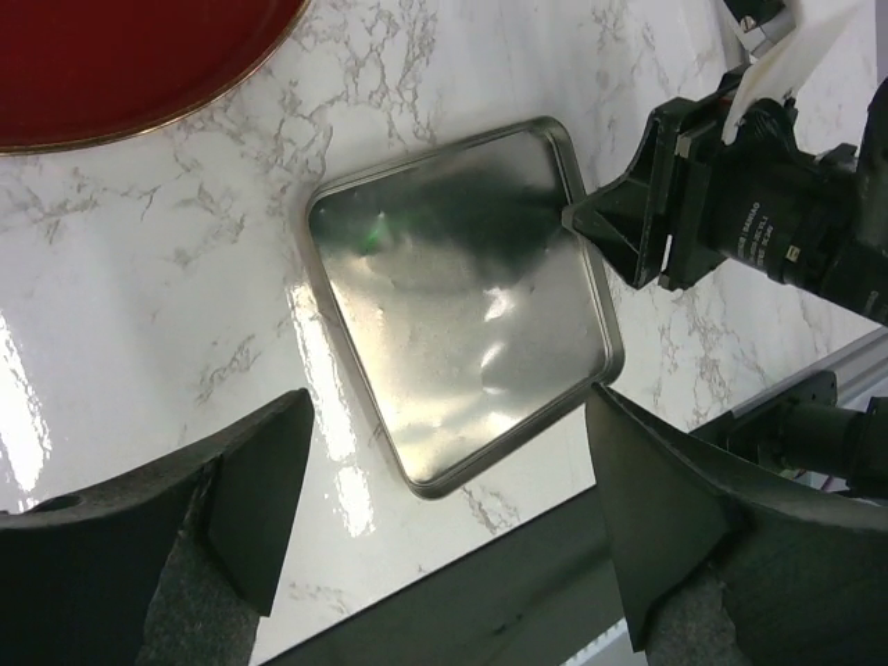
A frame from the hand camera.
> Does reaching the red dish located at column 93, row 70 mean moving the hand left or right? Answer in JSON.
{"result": "left"}
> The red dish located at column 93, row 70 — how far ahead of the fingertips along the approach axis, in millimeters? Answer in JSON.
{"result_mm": 141}
